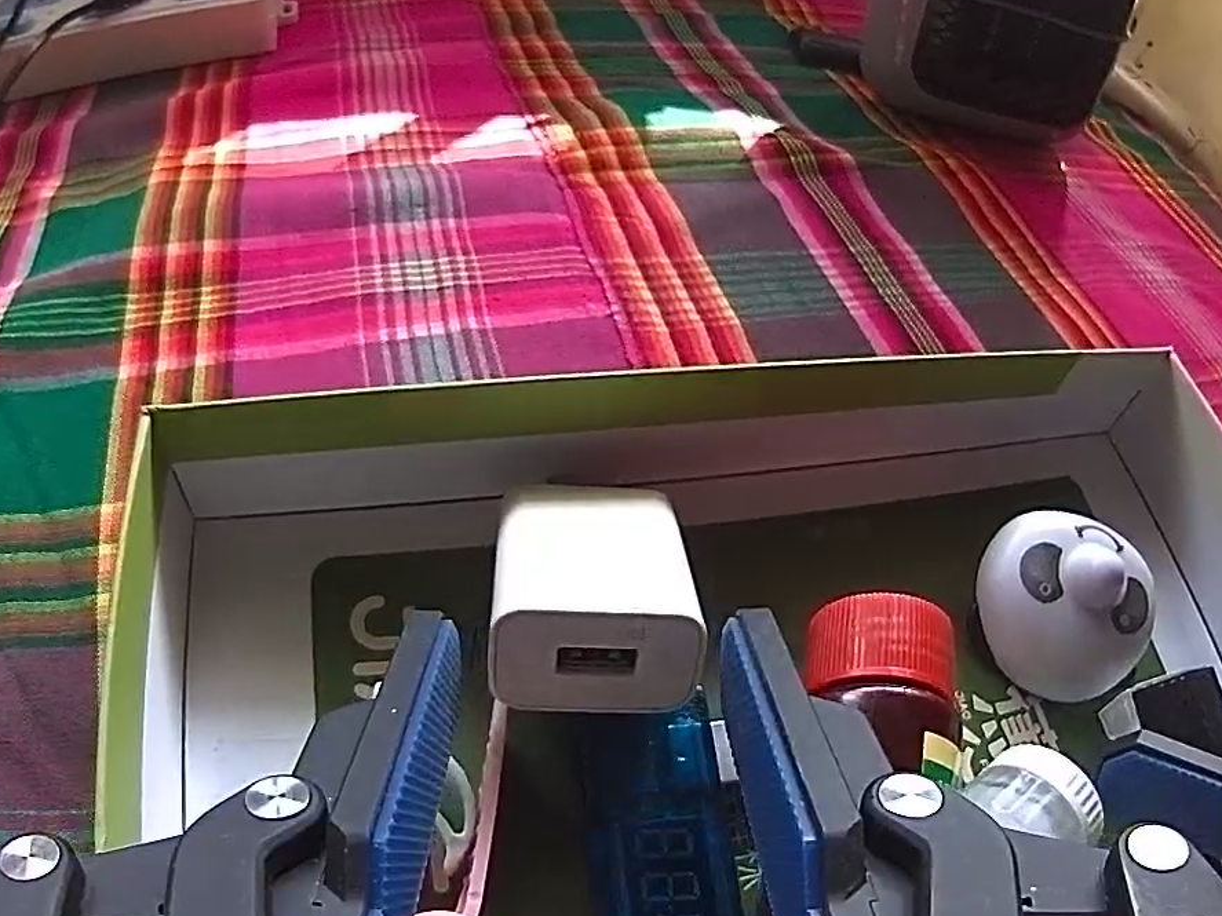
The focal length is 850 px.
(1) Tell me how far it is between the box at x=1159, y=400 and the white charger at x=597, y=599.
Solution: It comes to 168 millimetres.
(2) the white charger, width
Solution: Around 32 millimetres, I'd say.
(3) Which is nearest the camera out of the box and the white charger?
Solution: Should be the white charger.
